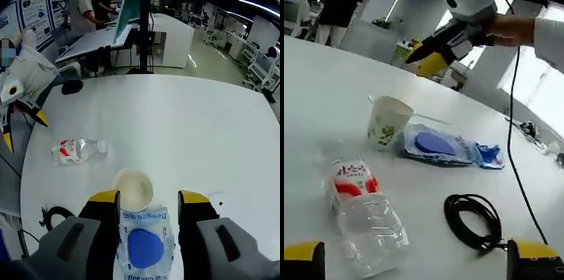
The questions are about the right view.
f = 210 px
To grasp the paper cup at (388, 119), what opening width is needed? Probably around 5.7 cm.
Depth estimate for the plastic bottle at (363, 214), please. Close to 18.0 cm.
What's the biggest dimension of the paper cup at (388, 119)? It's about 9.3 cm long.
